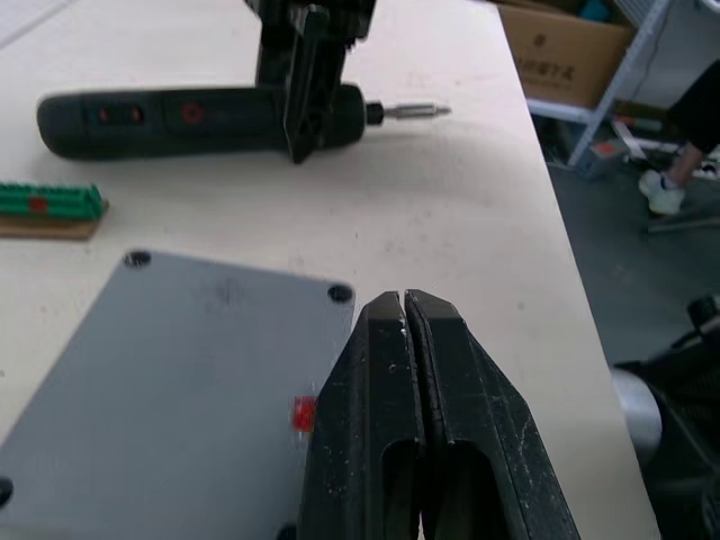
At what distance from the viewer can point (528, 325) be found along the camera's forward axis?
0.669 feet

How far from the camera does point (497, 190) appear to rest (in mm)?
272

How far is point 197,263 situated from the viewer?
0.134 metres

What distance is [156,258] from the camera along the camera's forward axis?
134 mm

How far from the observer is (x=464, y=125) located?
317 mm

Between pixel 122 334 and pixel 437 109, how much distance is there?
0.261m

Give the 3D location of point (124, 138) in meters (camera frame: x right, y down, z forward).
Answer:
(-0.125, -0.067, 0.228)

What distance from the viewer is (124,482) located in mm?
92

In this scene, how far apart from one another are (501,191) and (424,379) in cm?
22.9

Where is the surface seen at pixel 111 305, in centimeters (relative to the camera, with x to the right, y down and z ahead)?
(-6.9, 1.0, 12.1)

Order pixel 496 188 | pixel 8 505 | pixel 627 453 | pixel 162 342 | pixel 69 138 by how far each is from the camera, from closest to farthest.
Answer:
pixel 8 505, pixel 162 342, pixel 627 453, pixel 69 138, pixel 496 188

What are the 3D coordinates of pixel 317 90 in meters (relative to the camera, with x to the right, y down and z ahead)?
(-0.022, -0.088, 0.217)

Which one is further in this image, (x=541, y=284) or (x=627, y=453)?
(x=541, y=284)

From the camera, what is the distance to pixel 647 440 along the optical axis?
28.4cm

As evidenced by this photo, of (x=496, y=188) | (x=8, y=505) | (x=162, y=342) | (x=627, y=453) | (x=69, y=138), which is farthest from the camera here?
(x=496, y=188)

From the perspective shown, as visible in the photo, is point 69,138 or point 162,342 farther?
point 69,138

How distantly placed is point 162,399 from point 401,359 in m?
0.068

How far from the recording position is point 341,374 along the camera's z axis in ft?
0.219

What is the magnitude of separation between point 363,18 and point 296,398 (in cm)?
17.7

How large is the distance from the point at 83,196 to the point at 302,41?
0.120 meters

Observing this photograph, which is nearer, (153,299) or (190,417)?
(190,417)

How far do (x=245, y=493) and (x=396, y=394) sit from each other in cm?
5.3

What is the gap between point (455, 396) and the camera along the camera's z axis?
0.062 metres
